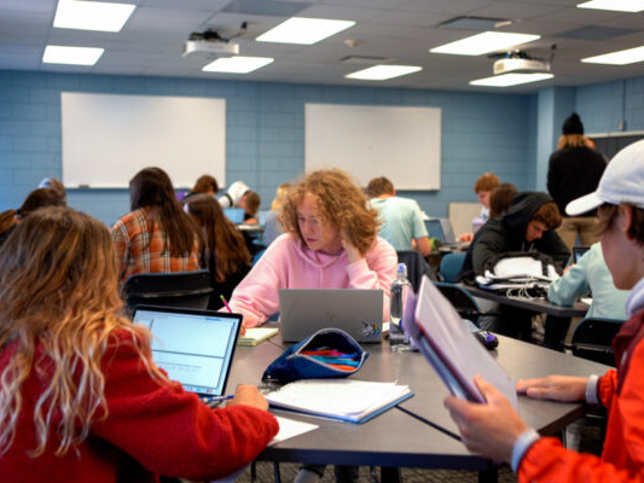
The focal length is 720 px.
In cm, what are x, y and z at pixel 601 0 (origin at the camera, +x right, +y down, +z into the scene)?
(220, -190, 569)

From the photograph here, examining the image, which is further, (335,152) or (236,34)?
(335,152)

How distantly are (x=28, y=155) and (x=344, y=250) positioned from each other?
787 cm

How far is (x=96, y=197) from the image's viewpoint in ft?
32.5

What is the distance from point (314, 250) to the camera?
2.82 m

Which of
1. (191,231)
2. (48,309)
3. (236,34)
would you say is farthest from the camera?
(236,34)

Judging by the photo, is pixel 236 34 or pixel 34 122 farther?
pixel 34 122

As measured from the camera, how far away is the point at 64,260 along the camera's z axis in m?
1.24

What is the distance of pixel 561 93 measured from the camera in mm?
10757

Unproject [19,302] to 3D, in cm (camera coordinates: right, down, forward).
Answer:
(-50, 10, 120)

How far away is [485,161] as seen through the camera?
38.4 feet

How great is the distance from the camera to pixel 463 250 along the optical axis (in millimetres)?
6496

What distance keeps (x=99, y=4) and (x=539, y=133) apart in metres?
7.31

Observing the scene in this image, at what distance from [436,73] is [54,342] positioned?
8937mm

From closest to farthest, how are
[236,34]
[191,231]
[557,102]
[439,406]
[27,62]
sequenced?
[439,406]
[191,231]
[236,34]
[27,62]
[557,102]

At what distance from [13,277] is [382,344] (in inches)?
49.6

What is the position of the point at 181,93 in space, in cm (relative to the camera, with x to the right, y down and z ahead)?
(-195, -206, 1010)

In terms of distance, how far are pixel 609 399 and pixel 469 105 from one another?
34.2 feet

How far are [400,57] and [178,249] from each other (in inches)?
208

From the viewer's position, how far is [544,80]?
33.2 feet

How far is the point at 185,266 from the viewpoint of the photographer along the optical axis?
3892 millimetres

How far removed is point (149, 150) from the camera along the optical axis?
9991 millimetres
